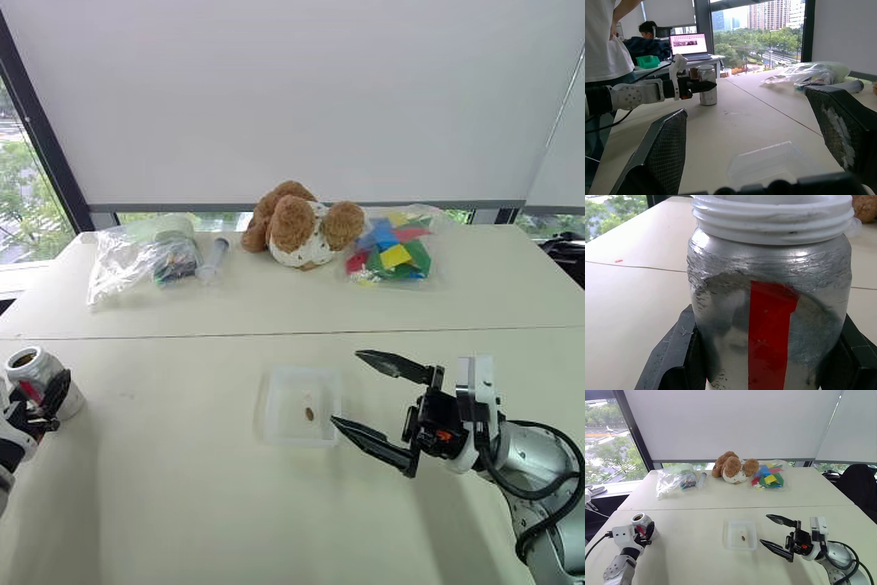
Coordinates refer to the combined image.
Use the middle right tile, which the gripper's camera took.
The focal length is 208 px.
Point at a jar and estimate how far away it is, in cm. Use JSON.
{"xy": [770, 320], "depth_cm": 5.6}
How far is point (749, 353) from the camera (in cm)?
6.0
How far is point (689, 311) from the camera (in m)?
0.077
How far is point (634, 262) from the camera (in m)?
0.246
